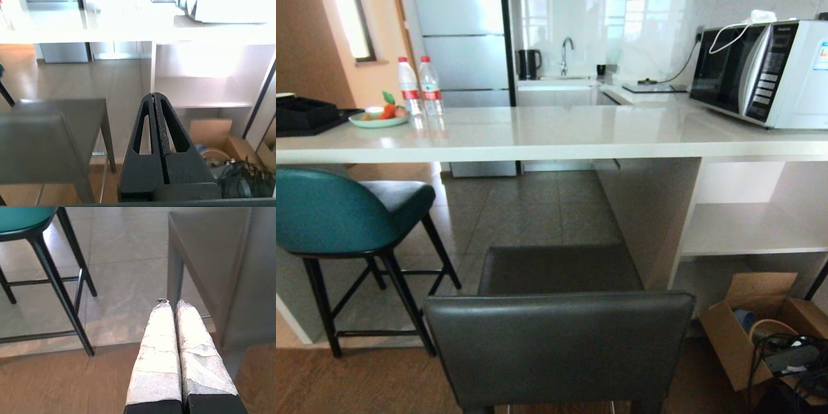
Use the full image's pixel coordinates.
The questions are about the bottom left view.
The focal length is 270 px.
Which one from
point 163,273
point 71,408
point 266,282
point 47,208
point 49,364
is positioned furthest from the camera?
point 163,273

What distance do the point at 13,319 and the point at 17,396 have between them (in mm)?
416

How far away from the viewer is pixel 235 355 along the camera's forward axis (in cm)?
41.6

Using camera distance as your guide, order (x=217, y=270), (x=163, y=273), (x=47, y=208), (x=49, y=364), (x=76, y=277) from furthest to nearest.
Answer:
(x=163, y=273) → (x=76, y=277) → (x=49, y=364) → (x=47, y=208) → (x=217, y=270)

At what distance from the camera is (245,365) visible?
99.7cm

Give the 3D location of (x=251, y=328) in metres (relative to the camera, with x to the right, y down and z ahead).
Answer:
(0.161, 0.025, 0.368)

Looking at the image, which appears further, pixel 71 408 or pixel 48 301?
pixel 48 301

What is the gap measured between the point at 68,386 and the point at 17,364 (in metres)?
0.251

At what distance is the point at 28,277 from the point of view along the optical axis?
1.497m

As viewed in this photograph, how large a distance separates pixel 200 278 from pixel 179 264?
262 millimetres

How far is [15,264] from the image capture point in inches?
63.03

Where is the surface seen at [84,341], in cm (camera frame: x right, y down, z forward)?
(-20.6, 12.1, 102.7)

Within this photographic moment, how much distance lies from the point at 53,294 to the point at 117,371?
583 millimetres

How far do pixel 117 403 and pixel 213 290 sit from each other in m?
0.629

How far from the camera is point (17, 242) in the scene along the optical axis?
1.777m

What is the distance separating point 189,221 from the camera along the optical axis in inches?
25.55

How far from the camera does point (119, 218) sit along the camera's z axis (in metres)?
1.958

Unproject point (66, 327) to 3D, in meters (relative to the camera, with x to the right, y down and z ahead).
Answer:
(-0.320, 0.077, 1.204)

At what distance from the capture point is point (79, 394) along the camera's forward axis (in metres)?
0.961

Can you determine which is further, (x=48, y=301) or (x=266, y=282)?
(x=48, y=301)

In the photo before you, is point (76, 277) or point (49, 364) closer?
point (49, 364)

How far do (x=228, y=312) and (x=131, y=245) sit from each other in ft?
4.587

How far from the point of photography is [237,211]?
2.206ft
